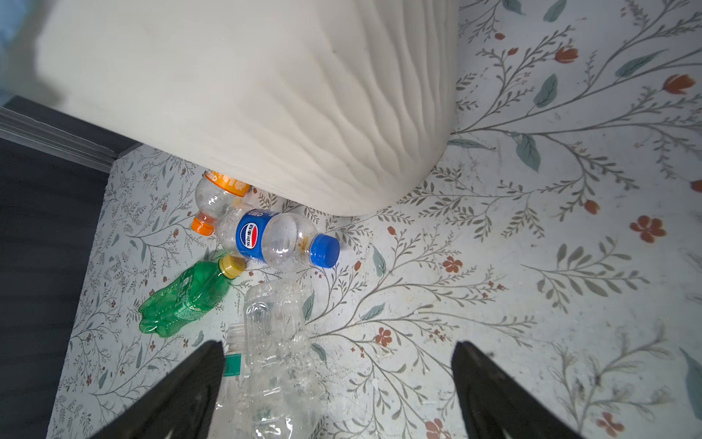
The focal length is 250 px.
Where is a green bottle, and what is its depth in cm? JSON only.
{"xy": [181, 302], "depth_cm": 31.3}
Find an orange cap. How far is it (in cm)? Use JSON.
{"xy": [203, 227], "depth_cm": 34.0}
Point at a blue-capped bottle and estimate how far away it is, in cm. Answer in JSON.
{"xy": [276, 238], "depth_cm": 24.8}
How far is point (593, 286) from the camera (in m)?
0.176
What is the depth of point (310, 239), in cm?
25.3
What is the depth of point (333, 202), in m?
0.221
